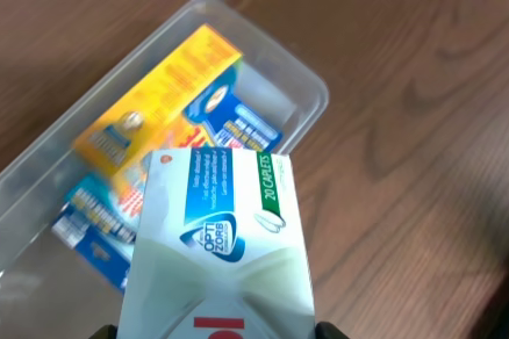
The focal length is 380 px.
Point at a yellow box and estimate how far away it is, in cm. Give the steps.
Pixel: (127, 132)
Edges: (98, 170), (227, 41)
Apparent size = sqrt((227 - 98)^2 + (170 - 41)^2) = 182 px
Real size: about 14.0 cm
Distance = focal length * real size / apparent size = 380 * 14.0 / 182 = 29.2 cm
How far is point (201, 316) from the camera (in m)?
0.085
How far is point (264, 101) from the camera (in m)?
0.319
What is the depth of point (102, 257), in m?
0.313
